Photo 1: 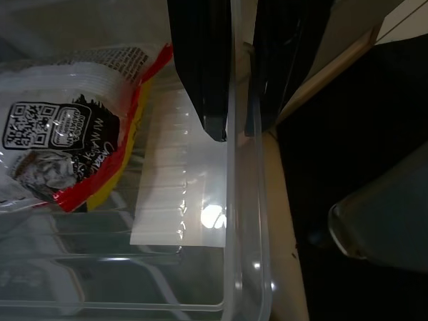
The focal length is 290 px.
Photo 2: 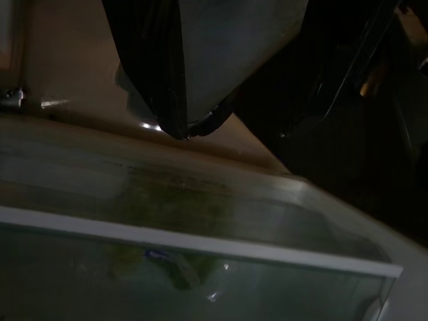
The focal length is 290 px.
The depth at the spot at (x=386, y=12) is 62 millimeters.
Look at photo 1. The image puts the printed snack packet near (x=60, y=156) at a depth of 96 millimeters.
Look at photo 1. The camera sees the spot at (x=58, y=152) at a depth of 96 millimeters.
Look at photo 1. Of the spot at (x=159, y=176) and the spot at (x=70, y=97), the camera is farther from the spot at (x=159, y=176).
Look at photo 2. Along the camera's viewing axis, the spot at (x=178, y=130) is 89 millimeters out.
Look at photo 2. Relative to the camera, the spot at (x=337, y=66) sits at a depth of 68 millimeters.
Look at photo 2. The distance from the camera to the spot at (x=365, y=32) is 63 millimeters.
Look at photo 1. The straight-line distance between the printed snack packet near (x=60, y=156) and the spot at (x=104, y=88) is 31 millimeters.
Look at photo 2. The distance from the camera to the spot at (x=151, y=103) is 80 millimeters.
